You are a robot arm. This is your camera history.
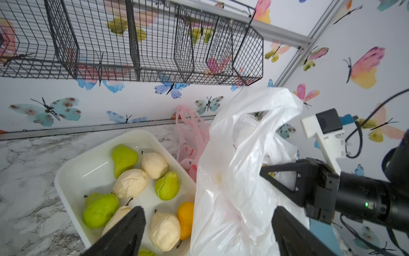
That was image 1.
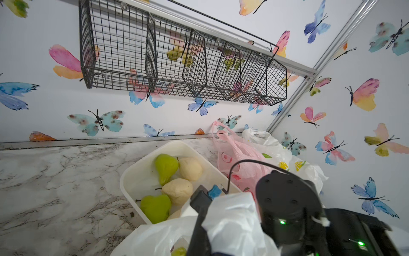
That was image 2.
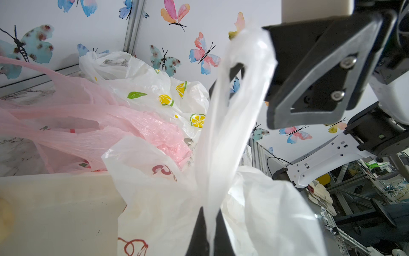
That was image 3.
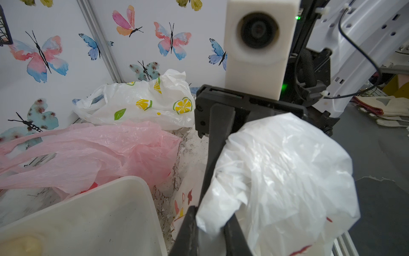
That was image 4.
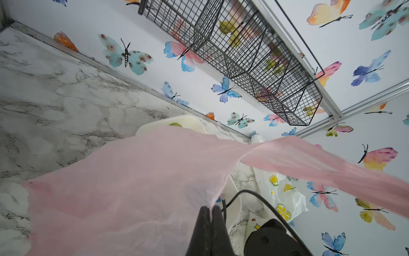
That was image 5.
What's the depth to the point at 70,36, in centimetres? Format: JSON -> {"answer_cm": 40.1}
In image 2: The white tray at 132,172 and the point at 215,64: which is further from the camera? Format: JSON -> {"answer": "point at 215,64"}
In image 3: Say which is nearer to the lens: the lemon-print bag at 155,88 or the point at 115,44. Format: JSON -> {"answer": "lemon-print bag at 155,88"}
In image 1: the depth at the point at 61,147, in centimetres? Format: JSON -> {"answer_cm": 43.6}
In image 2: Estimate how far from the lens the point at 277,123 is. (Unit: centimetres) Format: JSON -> {"answer_cm": 93.1}
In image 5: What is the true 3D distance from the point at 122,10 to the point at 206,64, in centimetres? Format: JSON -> {"answer_cm": 25.7}
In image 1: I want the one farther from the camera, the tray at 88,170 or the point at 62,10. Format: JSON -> {"answer": "tray at 88,170"}
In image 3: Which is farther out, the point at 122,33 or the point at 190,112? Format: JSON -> {"answer": "point at 122,33"}
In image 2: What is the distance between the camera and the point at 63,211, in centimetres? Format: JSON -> {"answer_cm": 33.8}
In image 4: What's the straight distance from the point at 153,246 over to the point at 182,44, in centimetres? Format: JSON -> {"answer_cm": 62.8}
